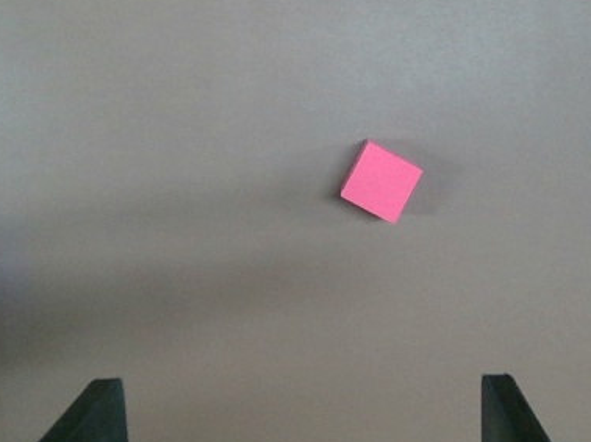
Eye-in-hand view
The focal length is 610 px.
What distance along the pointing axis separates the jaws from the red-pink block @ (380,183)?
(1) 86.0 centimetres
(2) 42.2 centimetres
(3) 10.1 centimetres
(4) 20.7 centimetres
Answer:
2
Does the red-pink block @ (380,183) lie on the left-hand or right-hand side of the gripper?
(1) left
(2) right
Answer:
2
